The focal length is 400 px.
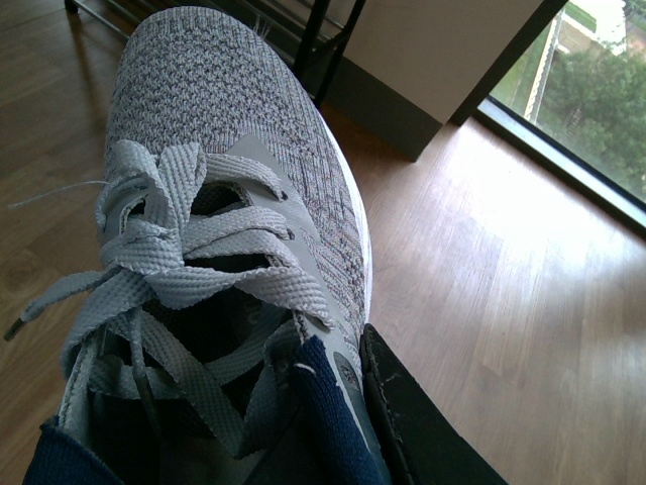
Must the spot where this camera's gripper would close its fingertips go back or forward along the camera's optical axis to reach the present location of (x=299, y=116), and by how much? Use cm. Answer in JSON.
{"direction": "forward", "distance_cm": 3.7}

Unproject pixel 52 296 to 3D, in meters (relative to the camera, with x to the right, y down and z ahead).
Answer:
(-0.064, 0.012, 0.094)

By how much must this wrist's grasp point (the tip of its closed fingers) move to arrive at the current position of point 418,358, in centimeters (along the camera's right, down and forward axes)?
(16.1, 17.4, 61.2)

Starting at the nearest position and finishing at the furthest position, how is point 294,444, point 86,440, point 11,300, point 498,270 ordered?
point 294,444 < point 86,440 < point 11,300 < point 498,270

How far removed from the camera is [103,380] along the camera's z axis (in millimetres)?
89

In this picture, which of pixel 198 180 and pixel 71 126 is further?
pixel 71 126

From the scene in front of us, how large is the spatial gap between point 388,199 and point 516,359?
1.390 ft

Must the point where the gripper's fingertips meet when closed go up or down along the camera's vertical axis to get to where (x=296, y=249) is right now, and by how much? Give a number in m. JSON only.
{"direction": "up", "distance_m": 0.022}

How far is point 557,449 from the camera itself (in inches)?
28.56

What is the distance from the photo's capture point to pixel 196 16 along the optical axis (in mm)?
145

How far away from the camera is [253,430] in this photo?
8.8 cm

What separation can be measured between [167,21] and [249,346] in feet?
0.400

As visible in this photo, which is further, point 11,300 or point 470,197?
point 470,197

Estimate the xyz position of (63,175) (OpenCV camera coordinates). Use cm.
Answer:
(-43.9, -12.2, 67.3)

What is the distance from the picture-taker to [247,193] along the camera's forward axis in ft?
0.331

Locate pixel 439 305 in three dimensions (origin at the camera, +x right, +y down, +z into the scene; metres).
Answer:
(0.230, 0.115, 0.795)

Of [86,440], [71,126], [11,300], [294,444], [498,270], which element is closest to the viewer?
[294,444]

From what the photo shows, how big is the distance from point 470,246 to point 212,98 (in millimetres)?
882

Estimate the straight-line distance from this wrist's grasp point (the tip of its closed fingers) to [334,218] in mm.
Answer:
38

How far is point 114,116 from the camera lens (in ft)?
0.443

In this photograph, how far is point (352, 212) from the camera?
128 millimetres

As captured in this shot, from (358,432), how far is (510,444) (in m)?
0.774

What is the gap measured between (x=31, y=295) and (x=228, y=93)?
586mm

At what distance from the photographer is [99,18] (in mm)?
837

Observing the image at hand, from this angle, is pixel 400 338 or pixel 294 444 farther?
pixel 400 338

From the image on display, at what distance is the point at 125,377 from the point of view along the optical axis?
0.092 m

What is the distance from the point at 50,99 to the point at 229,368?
84.9 centimetres
